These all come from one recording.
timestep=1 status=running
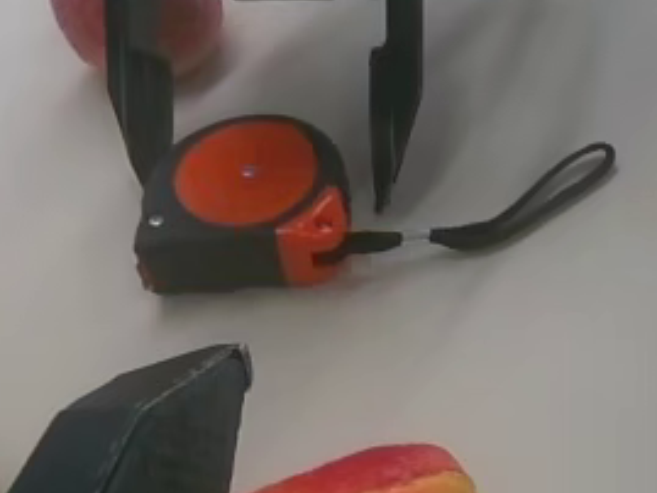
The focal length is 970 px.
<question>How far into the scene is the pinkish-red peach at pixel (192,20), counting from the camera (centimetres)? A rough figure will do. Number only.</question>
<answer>35</answer>
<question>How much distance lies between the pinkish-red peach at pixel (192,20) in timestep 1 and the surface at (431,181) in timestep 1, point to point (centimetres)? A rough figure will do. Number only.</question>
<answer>10</answer>
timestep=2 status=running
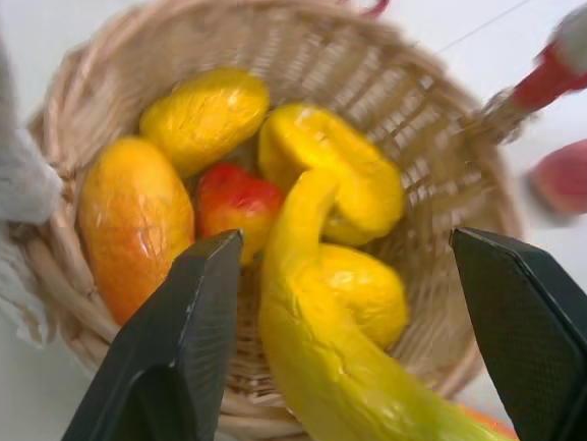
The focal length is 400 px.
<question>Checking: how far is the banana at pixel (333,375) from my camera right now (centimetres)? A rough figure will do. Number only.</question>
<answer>11</answer>
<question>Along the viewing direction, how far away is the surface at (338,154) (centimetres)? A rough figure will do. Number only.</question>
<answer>23</answer>
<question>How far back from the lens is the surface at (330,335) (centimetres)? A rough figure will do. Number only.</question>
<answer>12</answer>
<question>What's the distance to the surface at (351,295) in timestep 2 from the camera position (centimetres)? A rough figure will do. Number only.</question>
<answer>18</answer>
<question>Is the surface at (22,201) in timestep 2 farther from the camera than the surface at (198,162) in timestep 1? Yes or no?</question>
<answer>no</answer>
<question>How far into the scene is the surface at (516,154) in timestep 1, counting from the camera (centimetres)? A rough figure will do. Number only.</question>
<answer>33</answer>
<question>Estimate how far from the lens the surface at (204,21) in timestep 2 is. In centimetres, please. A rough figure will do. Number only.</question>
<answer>21</answer>
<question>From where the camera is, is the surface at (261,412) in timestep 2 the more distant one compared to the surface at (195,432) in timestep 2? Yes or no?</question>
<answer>yes</answer>
